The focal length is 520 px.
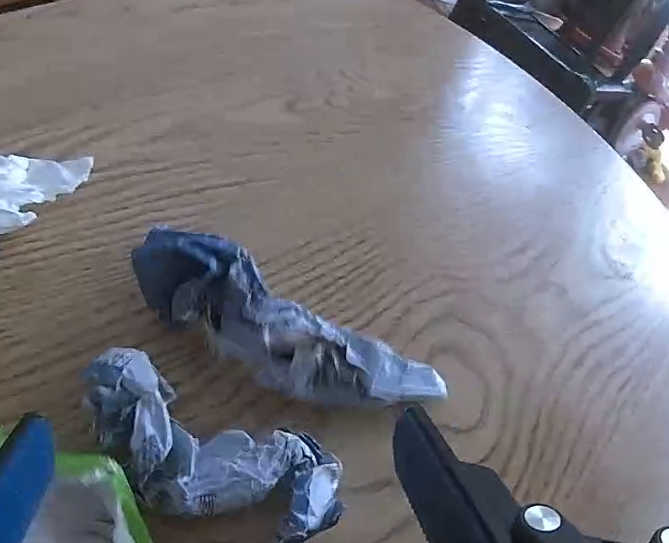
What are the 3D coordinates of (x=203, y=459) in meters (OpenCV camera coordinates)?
(-0.038, 0.057, 0.145)

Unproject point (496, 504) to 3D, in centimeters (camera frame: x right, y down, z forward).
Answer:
(3.0, 4.0, 8.1)

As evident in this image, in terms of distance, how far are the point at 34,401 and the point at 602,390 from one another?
0.26m

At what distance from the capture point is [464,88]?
15.03 inches

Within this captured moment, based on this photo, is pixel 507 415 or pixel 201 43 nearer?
pixel 507 415

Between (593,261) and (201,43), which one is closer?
(593,261)

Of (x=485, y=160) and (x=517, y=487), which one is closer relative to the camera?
(x=517, y=487)

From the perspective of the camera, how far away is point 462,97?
14.61 inches

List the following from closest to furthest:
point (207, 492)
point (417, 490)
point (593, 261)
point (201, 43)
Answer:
point (417, 490), point (207, 492), point (593, 261), point (201, 43)

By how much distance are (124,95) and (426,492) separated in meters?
0.27

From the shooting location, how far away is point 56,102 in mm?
252

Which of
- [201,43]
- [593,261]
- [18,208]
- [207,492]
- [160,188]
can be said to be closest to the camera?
[207,492]

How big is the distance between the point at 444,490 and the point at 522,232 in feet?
0.75

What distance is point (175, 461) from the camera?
14.0 cm

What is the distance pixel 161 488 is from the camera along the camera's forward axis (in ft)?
0.45

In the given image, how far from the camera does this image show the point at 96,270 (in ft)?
0.64

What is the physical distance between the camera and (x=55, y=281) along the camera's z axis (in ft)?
0.61

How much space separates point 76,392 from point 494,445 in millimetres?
165

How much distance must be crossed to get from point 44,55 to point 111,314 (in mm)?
210

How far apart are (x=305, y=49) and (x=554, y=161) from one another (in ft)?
0.65

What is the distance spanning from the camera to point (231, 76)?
30.6 cm

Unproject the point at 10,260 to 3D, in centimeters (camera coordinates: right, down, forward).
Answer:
(-13.3, -0.5, 18.5)

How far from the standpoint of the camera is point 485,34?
1.12 meters
